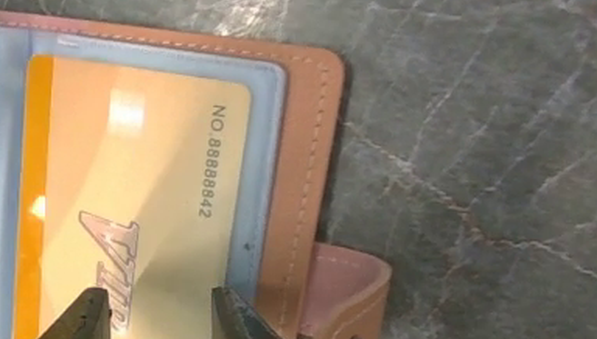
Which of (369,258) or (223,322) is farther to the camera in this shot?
(369,258)

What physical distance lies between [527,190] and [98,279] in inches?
3.72

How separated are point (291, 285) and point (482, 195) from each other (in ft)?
0.140

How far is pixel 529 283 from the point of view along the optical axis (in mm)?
141

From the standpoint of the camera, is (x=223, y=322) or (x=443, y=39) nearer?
(x=223, y=322)

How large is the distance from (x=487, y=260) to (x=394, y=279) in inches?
0.73

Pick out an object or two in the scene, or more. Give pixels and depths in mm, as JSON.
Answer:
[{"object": "orange-yellow credit card", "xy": [134, 207], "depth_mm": 150}]

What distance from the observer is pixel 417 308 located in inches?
5.79

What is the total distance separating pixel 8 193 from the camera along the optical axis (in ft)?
0.516

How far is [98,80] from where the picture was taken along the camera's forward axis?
0.149 metres

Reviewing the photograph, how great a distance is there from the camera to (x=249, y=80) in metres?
0.144

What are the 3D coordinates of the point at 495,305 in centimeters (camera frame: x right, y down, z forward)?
(3.9, 2.8, 14.3)

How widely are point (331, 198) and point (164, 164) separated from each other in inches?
1.47

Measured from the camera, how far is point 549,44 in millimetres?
135

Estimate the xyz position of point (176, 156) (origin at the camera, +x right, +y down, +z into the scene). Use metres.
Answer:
(-0.027, -0.003, 0.147)

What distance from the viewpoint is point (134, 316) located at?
0.505 ft

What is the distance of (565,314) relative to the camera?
0.462 ft

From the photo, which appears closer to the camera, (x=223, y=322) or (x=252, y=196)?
(x=223, y=322)
